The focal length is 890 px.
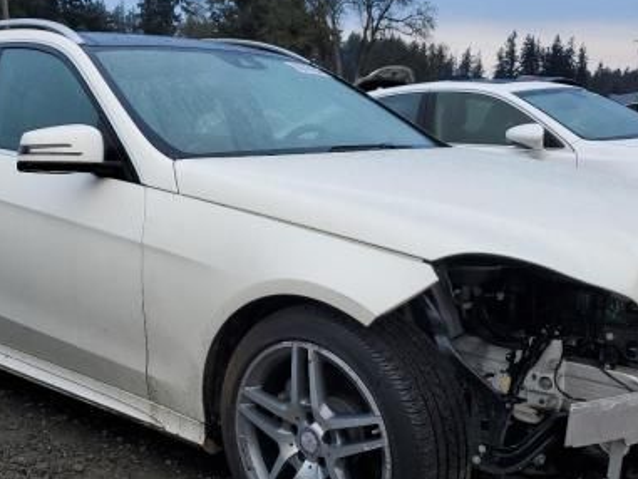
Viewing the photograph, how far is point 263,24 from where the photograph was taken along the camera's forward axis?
67.5 metres

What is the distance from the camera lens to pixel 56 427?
381 centimetres

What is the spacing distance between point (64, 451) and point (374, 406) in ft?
5.42

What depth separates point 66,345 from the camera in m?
3.37

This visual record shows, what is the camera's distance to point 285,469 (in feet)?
9.35

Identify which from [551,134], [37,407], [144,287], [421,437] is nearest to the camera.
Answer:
[421,437]

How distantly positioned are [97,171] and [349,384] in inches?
47.2

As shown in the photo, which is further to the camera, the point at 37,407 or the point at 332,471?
the point at 37,407

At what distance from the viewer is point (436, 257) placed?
8.00ft

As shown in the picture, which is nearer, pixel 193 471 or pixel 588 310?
pixel 588 310

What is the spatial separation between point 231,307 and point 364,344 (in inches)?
19.4

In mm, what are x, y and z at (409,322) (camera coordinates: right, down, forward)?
(258, 238, 2567)

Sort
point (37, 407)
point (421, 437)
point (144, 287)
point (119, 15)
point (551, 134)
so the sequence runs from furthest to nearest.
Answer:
point (119, 15) > point (551, 134) > point (37, 407) > point (144, 287) > point (421, 437)

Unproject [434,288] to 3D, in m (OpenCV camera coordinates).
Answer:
(0.33, 0.14, 2.58)

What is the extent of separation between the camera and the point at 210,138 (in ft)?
10.8

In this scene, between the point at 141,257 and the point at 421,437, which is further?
the point at 141,257

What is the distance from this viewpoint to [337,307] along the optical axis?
2535 mm

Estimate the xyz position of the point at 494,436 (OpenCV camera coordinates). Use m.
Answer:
(0.50, 0.56, 2.52)

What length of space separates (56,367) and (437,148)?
1.83 metres

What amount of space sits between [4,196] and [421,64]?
73549 millimetres

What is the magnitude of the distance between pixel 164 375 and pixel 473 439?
3.61 feet

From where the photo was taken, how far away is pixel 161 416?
310 centimetres

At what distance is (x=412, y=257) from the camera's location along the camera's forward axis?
2475mm
